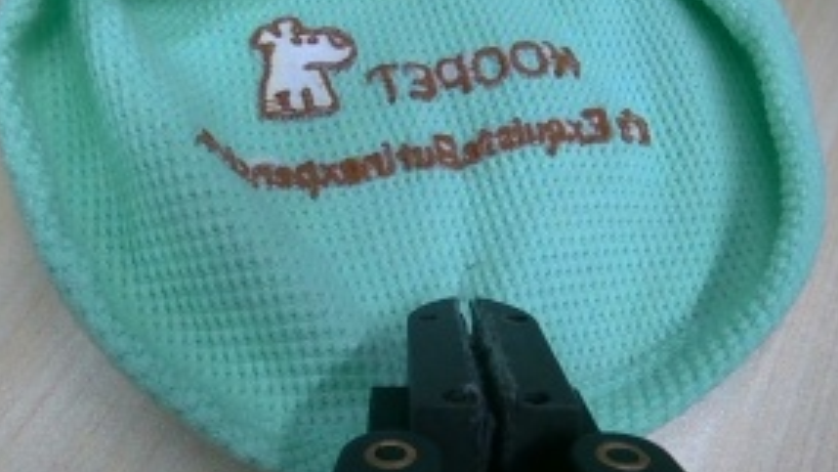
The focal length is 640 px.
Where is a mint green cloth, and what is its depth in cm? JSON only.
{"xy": [320, 145], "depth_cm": 10.6}
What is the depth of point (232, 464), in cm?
9.4
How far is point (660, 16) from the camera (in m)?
0.131
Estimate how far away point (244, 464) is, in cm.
9.3
